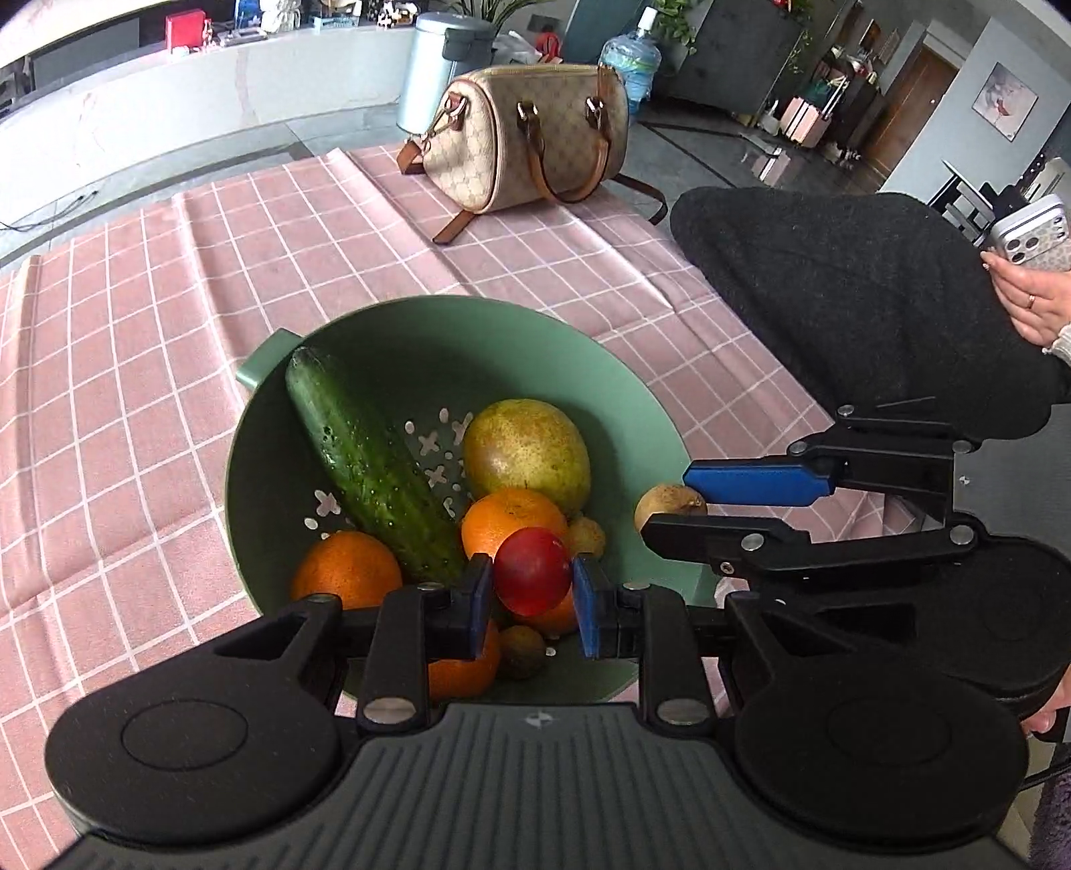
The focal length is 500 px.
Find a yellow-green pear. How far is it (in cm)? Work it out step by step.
Location: (527, 452)
Edge pixels: (464, 438), (590, 466)
Size in pixels = √((590 - 464)² + (466 - 438)²) = 129 px
Physical size ≈ 6.1 cm
Distance from the camera = focal length · physical size / size in pixels = 500 · 6.1 / 129 = 23.6 cm
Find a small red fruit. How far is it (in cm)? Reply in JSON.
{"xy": [534, 569], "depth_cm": 14.4}
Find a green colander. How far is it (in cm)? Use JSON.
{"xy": [643, 402], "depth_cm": 23.7}
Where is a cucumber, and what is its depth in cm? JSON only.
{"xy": [369, 462], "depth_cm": 18.7}
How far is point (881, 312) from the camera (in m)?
0.326
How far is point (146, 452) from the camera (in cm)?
21.8
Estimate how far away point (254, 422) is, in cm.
17.1
